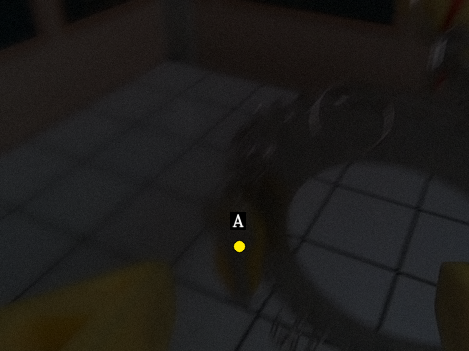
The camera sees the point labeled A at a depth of 173 millimetres.
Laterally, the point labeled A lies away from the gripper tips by 23 millimetres to the left.
